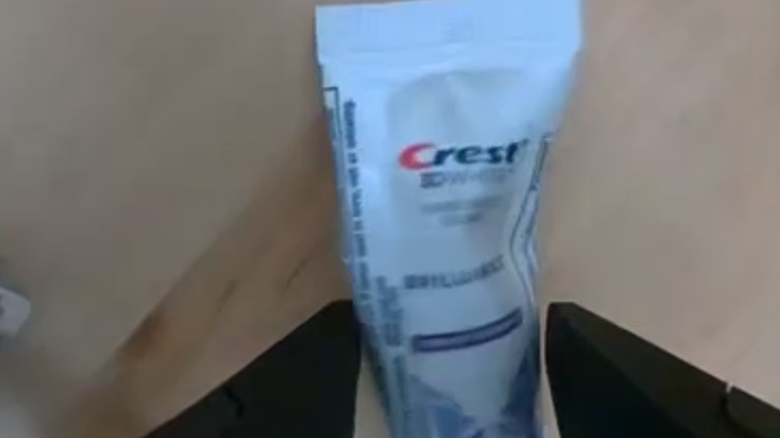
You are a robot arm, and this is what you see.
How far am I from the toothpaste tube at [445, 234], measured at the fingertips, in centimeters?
About 2.1 centimeters from the toothpaste tube at [445, 234].

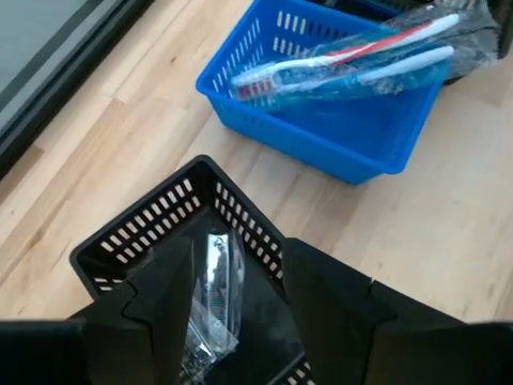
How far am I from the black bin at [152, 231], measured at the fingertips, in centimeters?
About 15.1 centimeters from the black bin at [152, 231].

